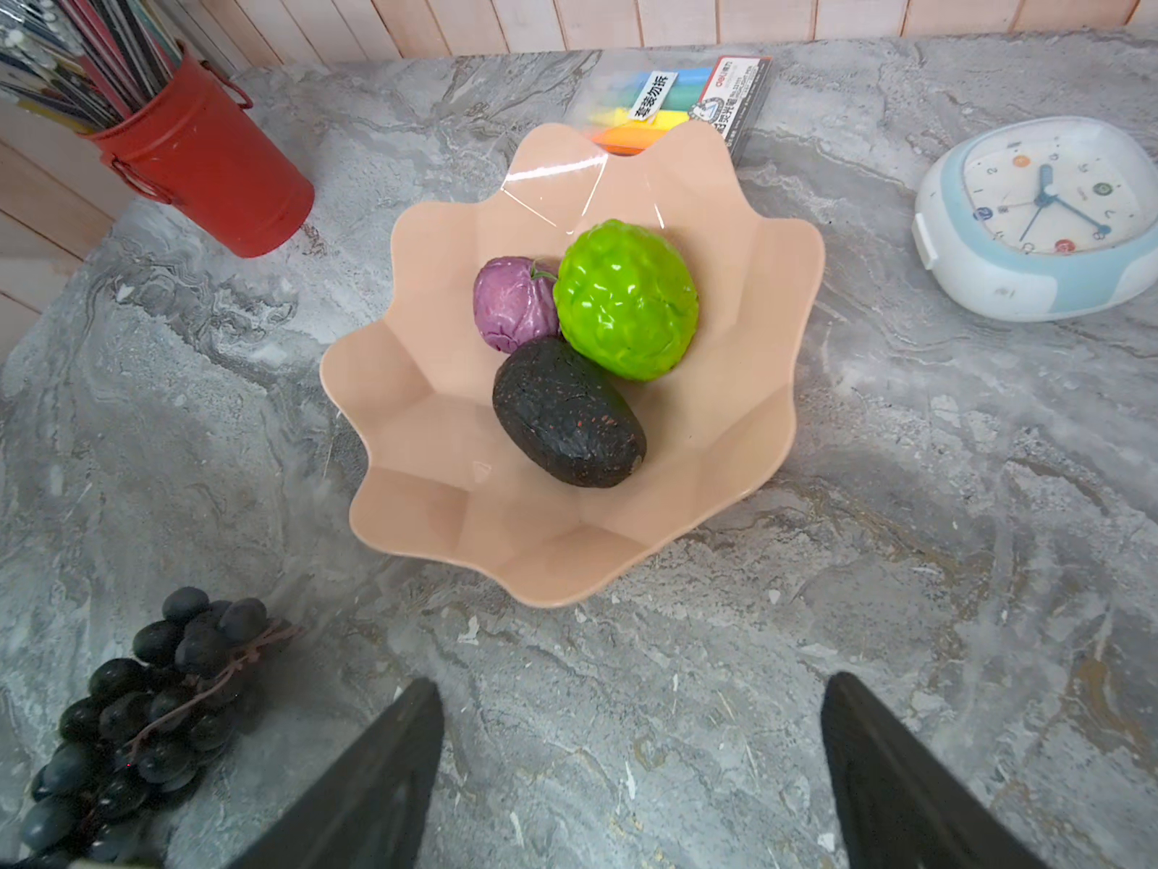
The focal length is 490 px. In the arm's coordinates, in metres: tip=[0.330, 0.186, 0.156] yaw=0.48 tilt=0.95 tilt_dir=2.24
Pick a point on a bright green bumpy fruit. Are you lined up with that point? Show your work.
Bright green bumpy fruit: pixel (624, 299)
Going straight down, the gripper lands at: (702, 689)
Gap right in the image: about -0.017 m
Gap up in the image: about 0.151 m
Image right, in the arm's axes = (cos(yaw), sin(yaw)) = (cos(0.48), sin(0.48)) = (0.887, 0.462)
Image up, in the arm's axes = (-sin(yaw), cos(yaw)) = (-0.462, 0.887)
Move = gap right * image right + gap up * image up = -0.017 * (0.887, 0.462) + 0.151 * (-0.462, 0.887) = (-0.085, 0.126) m
New position = tip + move = (0.330, 0.186) + (-0.085, 0.126) = (0.245, 0.312) m
Distance to move = sqrt((-0.085)^2 + 0.126^2) = 0.152 m
Lined up (within 0.02 m)? 0.152 >= 0.02, so no
